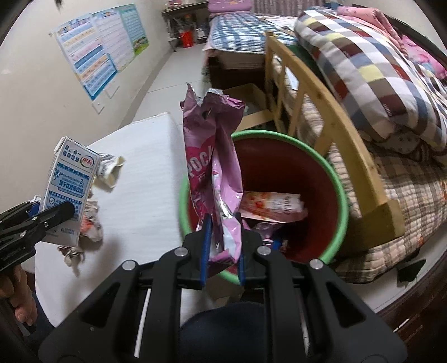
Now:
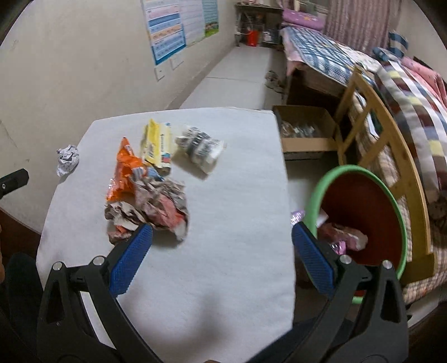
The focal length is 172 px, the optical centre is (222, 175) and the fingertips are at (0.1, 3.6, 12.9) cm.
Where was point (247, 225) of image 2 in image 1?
[140, 220]
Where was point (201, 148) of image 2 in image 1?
[101, 169]
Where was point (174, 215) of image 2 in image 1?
[84, 223]
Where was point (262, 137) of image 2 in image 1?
[154, 139]
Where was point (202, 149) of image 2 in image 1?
[101, 169]
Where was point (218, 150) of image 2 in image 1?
[112, 166]
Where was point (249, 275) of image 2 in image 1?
[146, 262]
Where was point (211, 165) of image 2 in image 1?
[110, 179]
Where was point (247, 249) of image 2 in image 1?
[141, 240]
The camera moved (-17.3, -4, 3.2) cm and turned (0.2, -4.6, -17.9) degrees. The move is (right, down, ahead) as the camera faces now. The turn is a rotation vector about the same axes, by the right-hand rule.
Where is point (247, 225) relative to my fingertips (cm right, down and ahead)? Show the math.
Same point in image 1: (140, 220)
Lens distortion: too large to triangulate
Depth ≈ 24.4 cm
Right of the camera ≈ 3.6 cm
Down from the camera ≈ 7.3 cm
From the fingertips = (right, down, depth) - fingertips = (3.6, 7.3, 24.4) - (0.1, 3.6, 12.9) = (3.5, 3.7, 11.5) cm
Between the fingers? no
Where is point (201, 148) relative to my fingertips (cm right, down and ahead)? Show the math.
Same point in image 1: (101, 169)
Lens distortion: too large to triangulate
Depth ≈ 27.3 cm
Right of the camera = (x - centre x) * depth / focal length = (201 - 222) * 27.3 / 172 = -3.3 cm
Down from the camera = (y - centre y) * depth / focal length = (148 - 175) * 27.3 / 172 = -4.3 cm
From the fingertips = (right, down, depth) - fingertips = (-3.3, -4.3, 27.3) - (0.1, 3.6, 12.9) = (-3.4, -7.9, 14.4) cm
Between the fingers? no
